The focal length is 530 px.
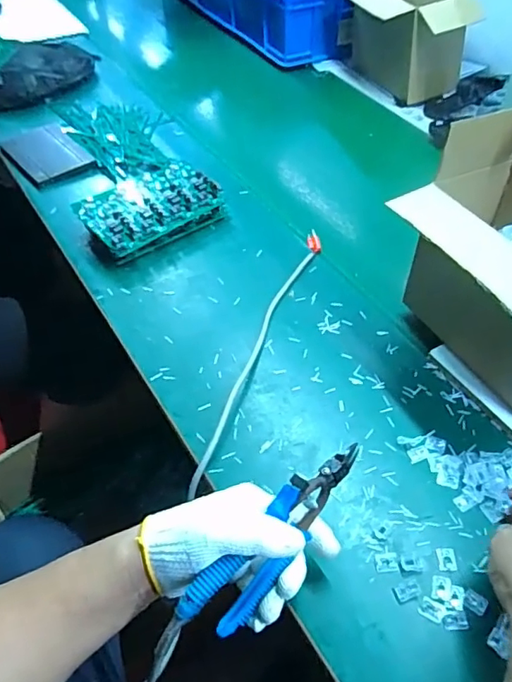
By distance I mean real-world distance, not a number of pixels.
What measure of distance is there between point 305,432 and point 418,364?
166 mm

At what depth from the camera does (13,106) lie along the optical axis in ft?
3.456

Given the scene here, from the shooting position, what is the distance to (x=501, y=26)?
1.042 m

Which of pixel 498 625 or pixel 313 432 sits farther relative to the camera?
pixel 313 432

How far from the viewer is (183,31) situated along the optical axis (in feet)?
4.546

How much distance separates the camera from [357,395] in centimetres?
59.0

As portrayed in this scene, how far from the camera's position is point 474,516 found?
48.3cm

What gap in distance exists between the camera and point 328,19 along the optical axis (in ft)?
3.828

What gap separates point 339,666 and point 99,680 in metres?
0.229

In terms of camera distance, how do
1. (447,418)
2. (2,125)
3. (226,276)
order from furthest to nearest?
(2,125), (226,276), (447,418)

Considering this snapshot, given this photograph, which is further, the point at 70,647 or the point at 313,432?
the point at 313,432

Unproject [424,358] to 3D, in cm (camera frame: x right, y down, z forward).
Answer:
(20.5, 2.4, 62.0)

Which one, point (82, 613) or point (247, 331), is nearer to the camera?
point (82, 613)

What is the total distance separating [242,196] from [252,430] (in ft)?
1.407

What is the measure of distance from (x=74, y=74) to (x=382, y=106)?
0.607 m

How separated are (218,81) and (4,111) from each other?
454mm

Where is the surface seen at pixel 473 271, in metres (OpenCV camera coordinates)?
(0.198, -0.060, 0.470)

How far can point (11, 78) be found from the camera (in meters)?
1.061

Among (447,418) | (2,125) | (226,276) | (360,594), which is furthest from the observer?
(2,125)

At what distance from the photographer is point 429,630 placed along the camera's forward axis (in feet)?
1.375

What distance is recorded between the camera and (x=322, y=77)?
1187mm

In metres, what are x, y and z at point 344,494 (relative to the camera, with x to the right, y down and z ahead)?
(0.090, 0.154, 0.510)

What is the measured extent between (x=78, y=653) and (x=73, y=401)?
31.4 centimetres
